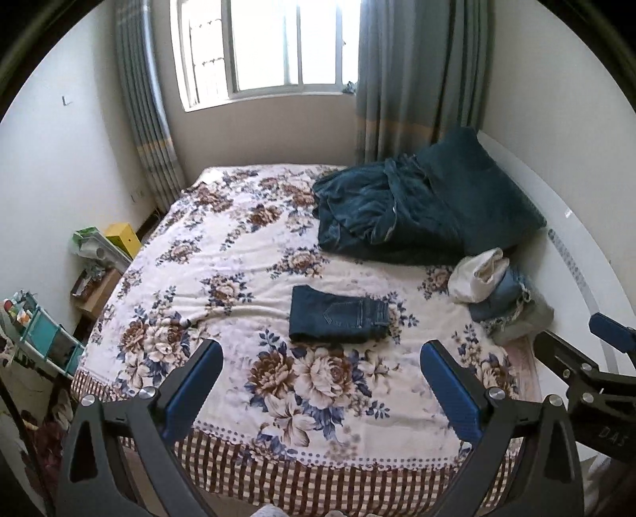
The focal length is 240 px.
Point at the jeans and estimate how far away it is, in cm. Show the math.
Location: (318, 316)
Edges: (290, 312), (388, 318)
Size in pixels = sqrt((388 - 290)^2 + (318 - 312)^2) = 98 px
Physical size: about 32.2 cm
Depth = focal length * physical size / size in pixels = 240 * 32.2 / 98 = 78.9 cm
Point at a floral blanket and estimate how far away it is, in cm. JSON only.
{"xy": [308, 430], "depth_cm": 56.0}
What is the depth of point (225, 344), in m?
0.732
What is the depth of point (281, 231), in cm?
110.2
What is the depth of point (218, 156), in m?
1.812
